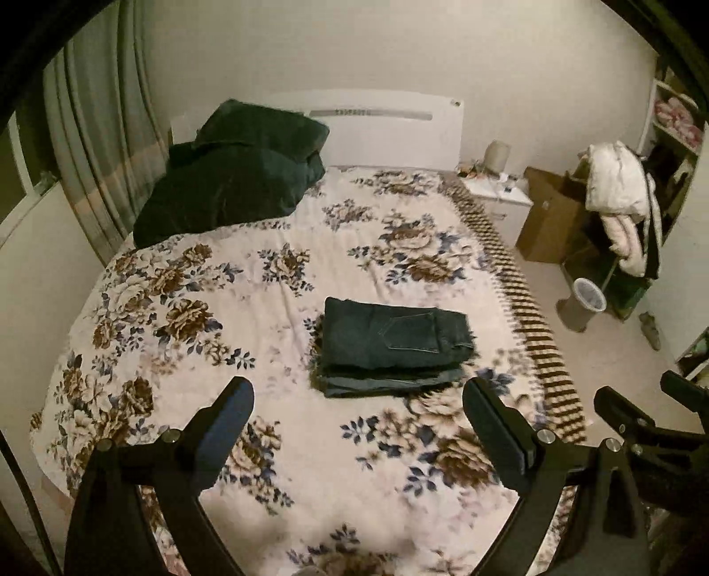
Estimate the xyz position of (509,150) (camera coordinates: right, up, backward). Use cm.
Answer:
(94.6, 90.1, -125.3)

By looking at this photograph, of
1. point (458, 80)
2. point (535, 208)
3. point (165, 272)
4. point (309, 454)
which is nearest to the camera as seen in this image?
point (309, 454)

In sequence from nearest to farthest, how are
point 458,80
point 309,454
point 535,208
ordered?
point 309,454, point 458,80, point 535,208

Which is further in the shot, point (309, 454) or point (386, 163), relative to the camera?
point (386, 163)

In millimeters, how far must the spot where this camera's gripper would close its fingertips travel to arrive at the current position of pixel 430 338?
458

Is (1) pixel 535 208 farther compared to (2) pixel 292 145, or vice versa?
(1) pixel 535 208

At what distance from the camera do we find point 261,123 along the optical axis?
1009mm

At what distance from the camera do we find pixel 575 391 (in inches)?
20.98

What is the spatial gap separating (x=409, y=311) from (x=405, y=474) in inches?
14.13

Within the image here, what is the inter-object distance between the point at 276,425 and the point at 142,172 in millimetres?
1587

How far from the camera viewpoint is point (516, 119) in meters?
1.123

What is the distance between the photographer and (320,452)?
493 millimetres

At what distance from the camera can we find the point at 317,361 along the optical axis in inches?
24.61

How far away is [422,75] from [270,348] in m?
1.433

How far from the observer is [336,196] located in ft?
3.615

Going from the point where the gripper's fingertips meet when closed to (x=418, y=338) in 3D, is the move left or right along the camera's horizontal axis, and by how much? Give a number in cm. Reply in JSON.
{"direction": "right", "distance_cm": 14.1}

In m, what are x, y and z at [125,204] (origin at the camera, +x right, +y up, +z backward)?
(-1.272, 0.552, -1.089)

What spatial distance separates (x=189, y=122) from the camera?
1.109 m

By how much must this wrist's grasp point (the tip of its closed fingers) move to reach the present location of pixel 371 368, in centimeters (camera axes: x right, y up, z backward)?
(4.1, -9.3, -38.6)

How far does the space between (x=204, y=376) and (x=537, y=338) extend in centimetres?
88.7

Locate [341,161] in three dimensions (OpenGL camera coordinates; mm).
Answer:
(-48, 740, -1324)

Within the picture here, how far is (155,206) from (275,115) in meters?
0.686

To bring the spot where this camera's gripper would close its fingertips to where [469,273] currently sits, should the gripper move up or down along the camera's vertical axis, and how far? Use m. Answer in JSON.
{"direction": "up", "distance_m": 0.124}

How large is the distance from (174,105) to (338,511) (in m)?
1.883

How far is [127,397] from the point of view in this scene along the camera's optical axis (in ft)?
1.684

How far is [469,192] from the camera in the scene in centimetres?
117.2

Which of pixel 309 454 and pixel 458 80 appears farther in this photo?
pixel 458 80
